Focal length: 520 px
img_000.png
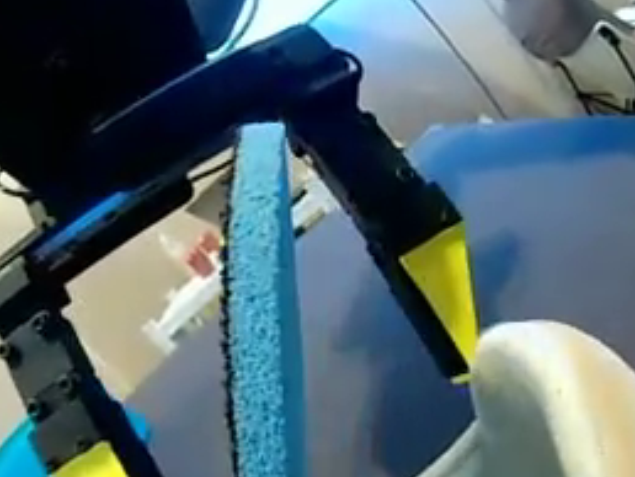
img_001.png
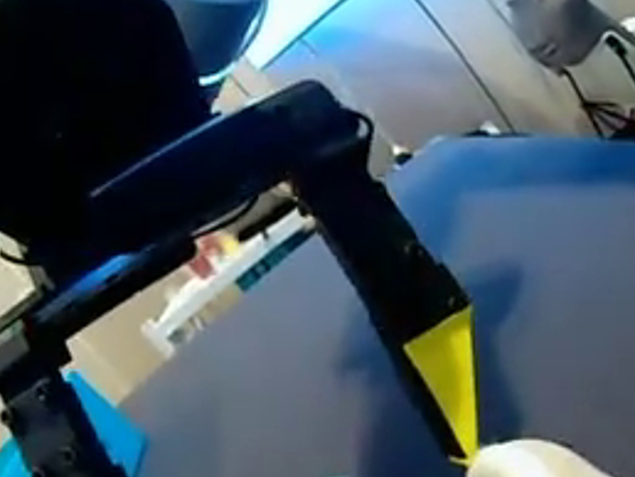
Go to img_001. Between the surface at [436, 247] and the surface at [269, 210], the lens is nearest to the surface at [436, 247].
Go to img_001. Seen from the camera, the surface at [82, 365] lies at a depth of 253 cm.
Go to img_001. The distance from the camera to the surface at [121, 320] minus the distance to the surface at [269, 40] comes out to 64 cm.
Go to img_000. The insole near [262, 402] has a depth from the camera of 6 cm.
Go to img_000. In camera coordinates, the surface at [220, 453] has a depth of 43 cm.
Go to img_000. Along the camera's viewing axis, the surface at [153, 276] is 244 cm out.
